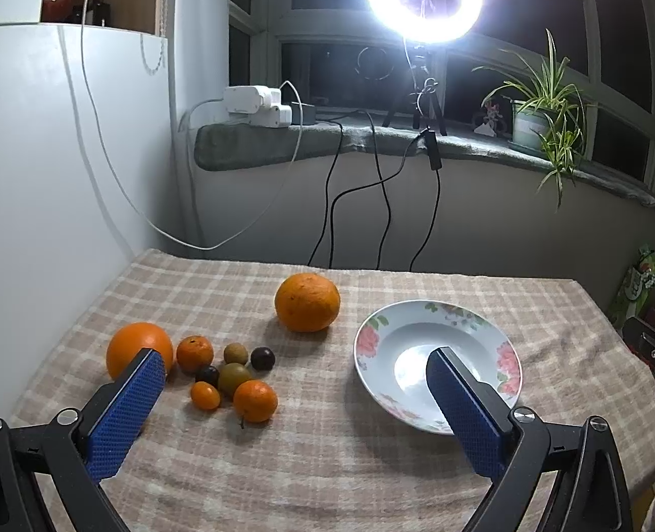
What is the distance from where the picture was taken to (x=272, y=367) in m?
0.294

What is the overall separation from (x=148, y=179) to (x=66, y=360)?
0.336 meters

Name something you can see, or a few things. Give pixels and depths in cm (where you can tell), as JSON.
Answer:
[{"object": "white wall", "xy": [0, 177]}, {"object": "empty flowered plate", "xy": [480, 328], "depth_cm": 31.8}, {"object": "kumquat", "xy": [205, 395], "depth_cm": 23.6}, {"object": "big orange", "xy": [306, 302], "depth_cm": 31.6}, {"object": "potted plant", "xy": [538, 119], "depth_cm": 47.7}, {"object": "power strip", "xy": [259, 117], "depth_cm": 50.0}]

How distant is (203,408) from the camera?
0.764 feet

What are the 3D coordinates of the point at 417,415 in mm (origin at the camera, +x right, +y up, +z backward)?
(78, -124, -232)

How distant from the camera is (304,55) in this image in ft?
3.503

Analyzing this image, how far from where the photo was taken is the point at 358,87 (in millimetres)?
1128

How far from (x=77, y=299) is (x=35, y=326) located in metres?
0.084

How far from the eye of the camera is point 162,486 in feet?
0.545

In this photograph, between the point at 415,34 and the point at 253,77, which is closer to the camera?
the point at 415,34

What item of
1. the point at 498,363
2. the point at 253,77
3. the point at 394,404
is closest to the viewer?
the point at 394,404

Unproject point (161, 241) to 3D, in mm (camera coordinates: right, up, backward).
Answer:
(-312, 47, -528)

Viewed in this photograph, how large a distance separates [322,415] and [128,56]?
1.802 ft

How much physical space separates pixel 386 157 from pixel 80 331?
0.538 m

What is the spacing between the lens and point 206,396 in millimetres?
235

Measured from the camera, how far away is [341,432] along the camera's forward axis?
234mm

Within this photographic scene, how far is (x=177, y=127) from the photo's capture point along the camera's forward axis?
1.675 feet

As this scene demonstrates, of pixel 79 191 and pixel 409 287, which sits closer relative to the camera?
pixel 79 191
